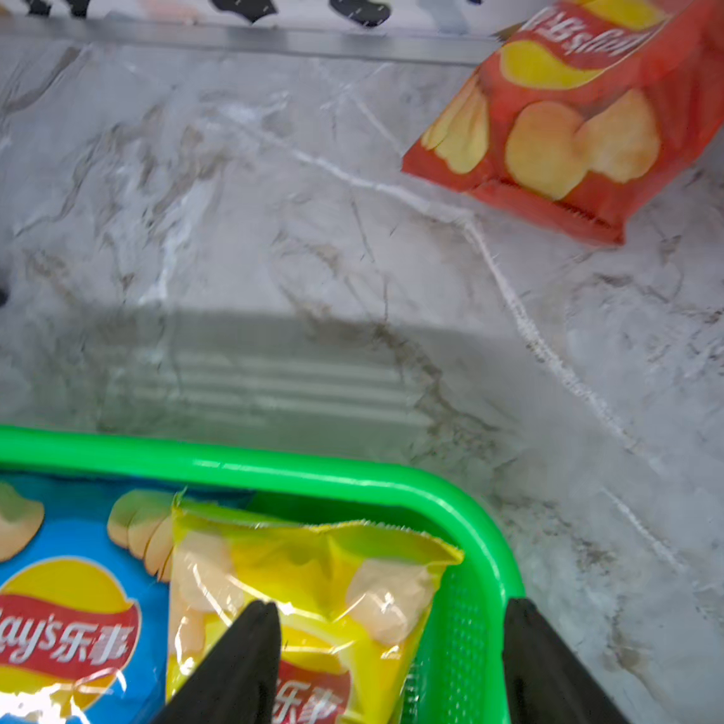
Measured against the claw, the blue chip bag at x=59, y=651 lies left.
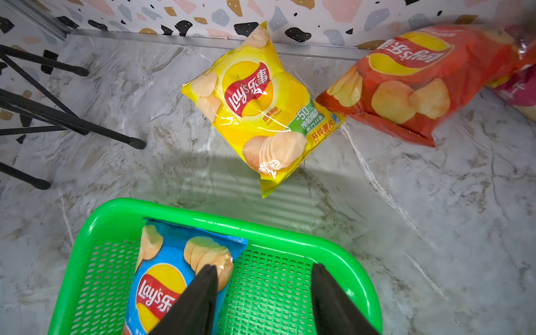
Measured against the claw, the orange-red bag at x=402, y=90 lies right.
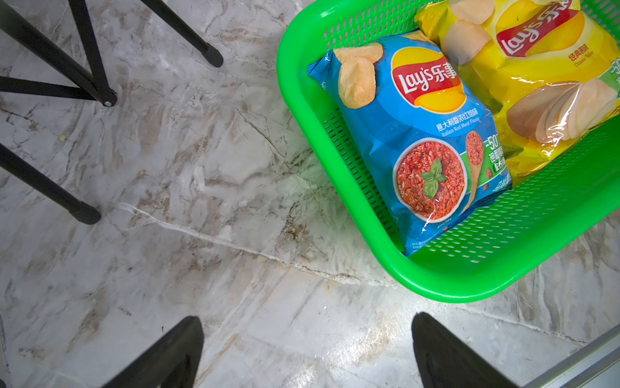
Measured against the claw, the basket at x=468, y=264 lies right.
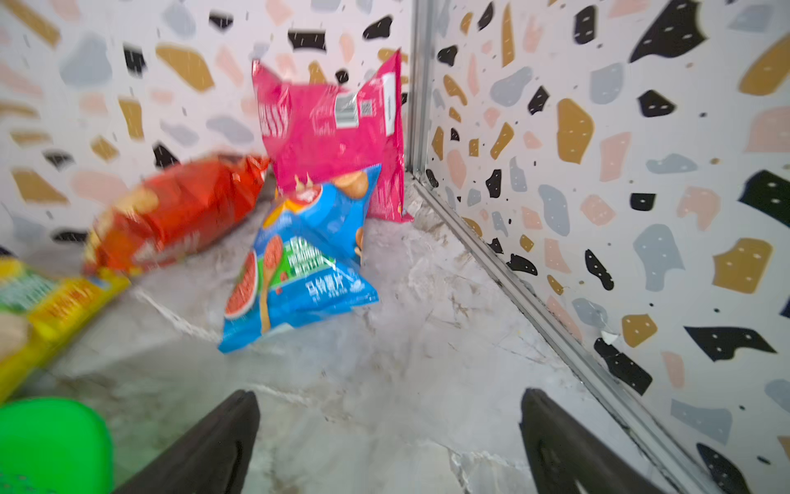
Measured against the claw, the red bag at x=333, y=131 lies left.
